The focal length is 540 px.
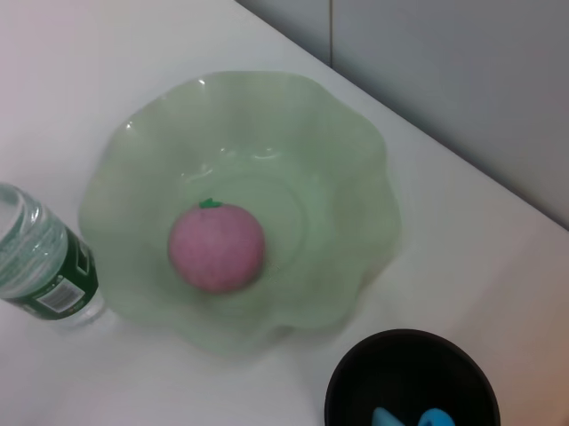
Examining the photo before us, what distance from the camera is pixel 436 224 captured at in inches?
16.10

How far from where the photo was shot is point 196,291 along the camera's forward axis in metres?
0.393

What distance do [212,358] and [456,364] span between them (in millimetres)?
172

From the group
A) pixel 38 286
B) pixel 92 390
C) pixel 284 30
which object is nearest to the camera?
pixel 38 286

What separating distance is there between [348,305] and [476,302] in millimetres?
107

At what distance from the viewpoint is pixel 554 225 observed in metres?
0.402

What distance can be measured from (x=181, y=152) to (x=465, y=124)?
0.222 metres

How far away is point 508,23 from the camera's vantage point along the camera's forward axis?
329 millimetres

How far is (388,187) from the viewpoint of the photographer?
37.1 cm

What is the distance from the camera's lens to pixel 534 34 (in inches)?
12.66

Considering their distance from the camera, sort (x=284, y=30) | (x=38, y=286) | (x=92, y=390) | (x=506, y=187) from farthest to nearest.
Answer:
(x=284, y=30)
(x=506, y=187)
(x=92, y=390)
(x=38, y=286)

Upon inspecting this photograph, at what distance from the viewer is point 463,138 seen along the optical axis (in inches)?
17.04

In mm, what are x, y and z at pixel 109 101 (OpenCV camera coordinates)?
(-160, -100, 481)

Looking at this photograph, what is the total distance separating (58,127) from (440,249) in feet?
1.107

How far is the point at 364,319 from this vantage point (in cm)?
38.1

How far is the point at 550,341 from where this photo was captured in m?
0.367

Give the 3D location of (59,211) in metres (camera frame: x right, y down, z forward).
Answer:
(-0.186, -0.002, 0.436)

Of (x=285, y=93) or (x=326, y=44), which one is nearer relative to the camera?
(x=285, y=93)

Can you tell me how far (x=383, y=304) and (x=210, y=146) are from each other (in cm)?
18.3

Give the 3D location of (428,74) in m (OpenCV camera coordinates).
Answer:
(0.106, -0.107, 0.413)

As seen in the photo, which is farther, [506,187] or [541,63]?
[506,187]

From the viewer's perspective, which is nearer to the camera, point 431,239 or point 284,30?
point 431,239

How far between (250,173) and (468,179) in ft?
0.567
